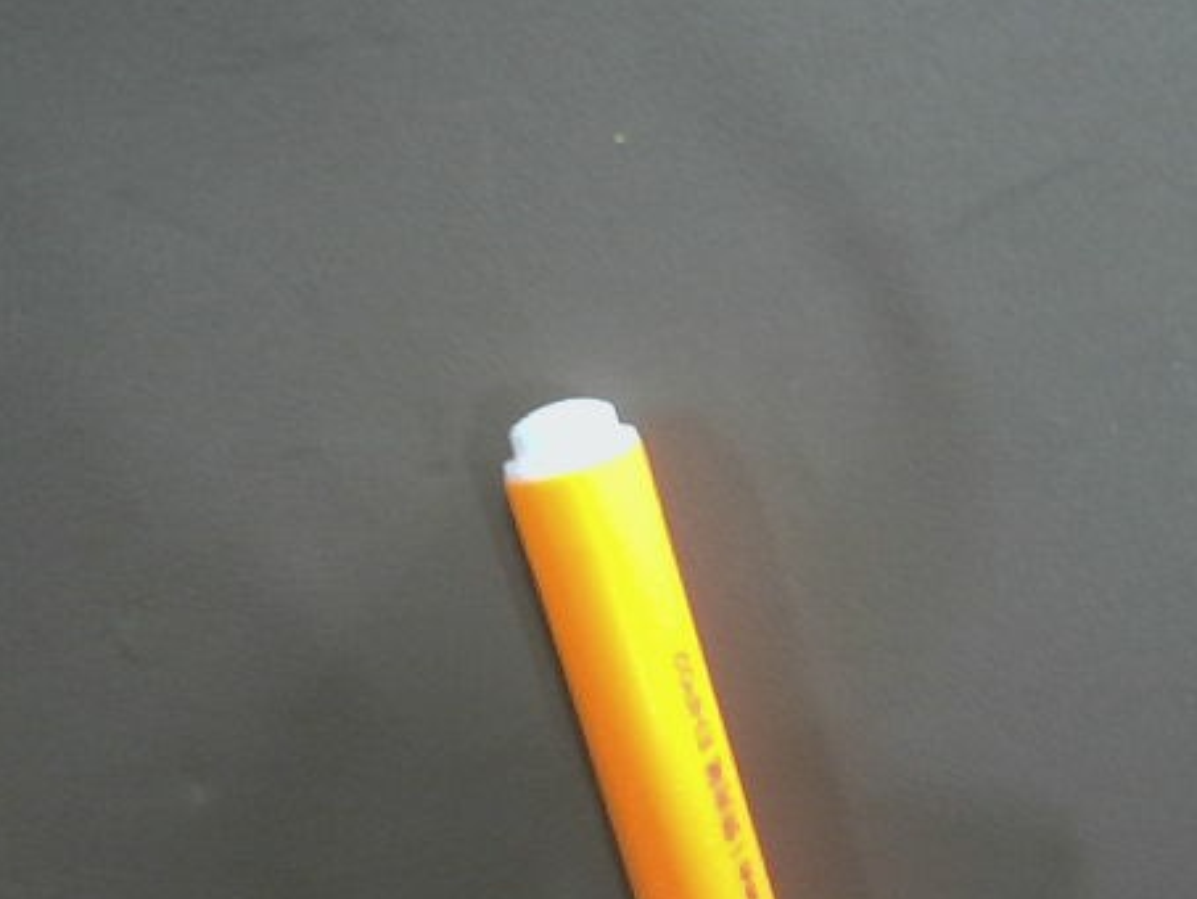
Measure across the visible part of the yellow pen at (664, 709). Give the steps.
Actual size: about 1.5 cm
Endpoints: (584, 733), (714, 695)
Apparent size = sqrt((714 - 584)^2 + (733 - 695)^2) = 135 px
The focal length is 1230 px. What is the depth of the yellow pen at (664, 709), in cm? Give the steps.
Depth = focal length * actual size / apparent size = 1230 * 1.5 / 135 = 13.7 cm
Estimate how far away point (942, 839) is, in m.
0.150
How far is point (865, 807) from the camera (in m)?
0.149
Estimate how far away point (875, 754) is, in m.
0.149
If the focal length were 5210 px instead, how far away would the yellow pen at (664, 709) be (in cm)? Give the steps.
Depth = focal length * actual size / apparent size = 5210 * 1.5 / 135 = 57.9 cm
